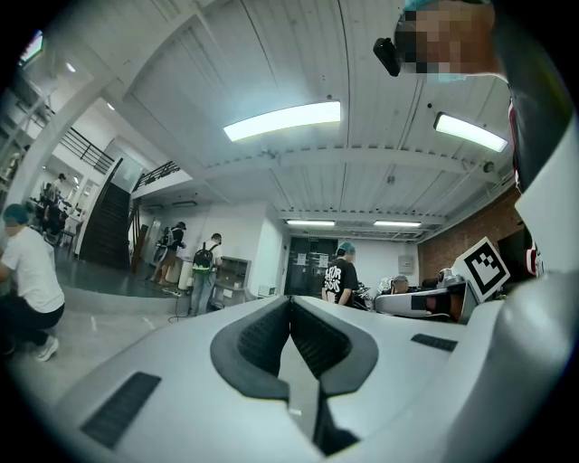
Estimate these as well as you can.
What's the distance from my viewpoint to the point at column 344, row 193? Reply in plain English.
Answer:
The camera sees the point at column 344, row 193 at a depth of 302.4 centimeters.
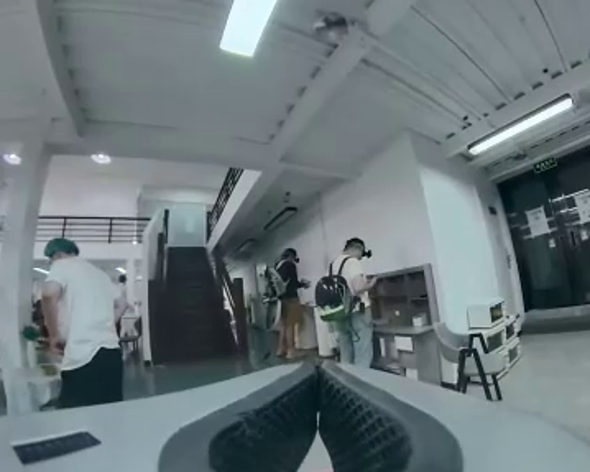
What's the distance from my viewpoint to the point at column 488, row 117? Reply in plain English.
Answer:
The camera sees the point at column 488, row 117 at a depth of 249.7 centimeters.
